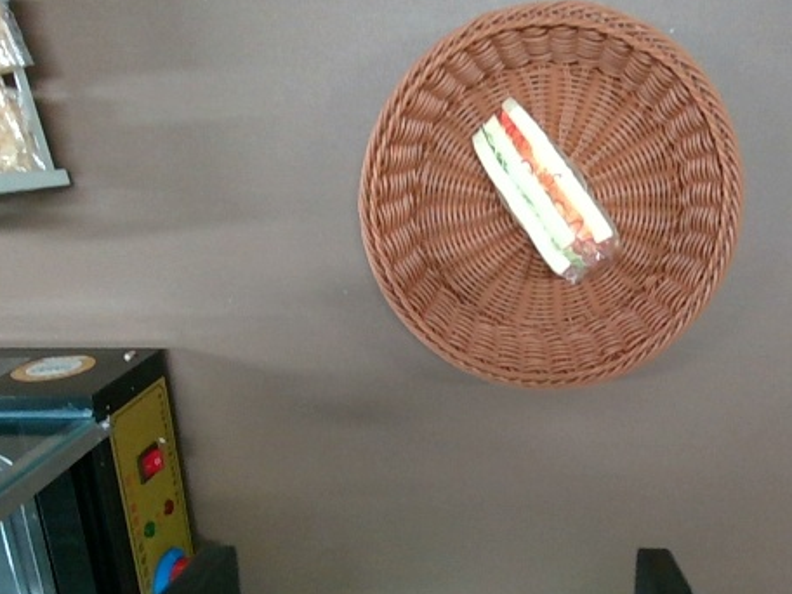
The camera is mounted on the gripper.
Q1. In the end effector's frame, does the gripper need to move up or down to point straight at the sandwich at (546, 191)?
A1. up

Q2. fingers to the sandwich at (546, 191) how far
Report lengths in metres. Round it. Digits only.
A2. 0.35

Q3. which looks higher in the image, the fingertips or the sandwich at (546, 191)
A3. the sandwich at (546, 191)

